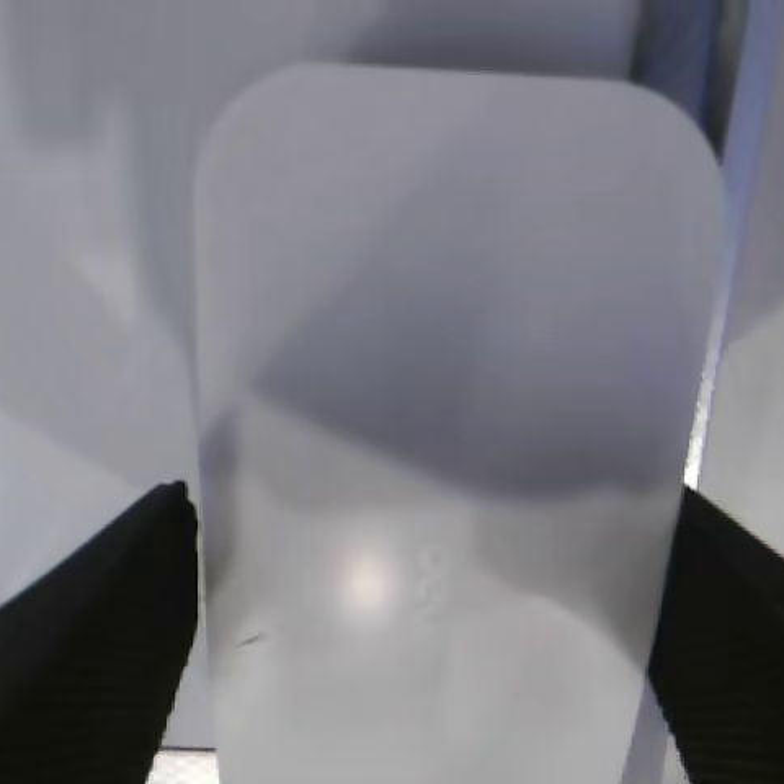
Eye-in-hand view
Where is the white rounded plastic eraser at <448, 410> relative to my fingertips, in my own frame? Roughly is fine. Don't use digits.
Right by zero centimetres; up by three centimetres; back by one centimetre.
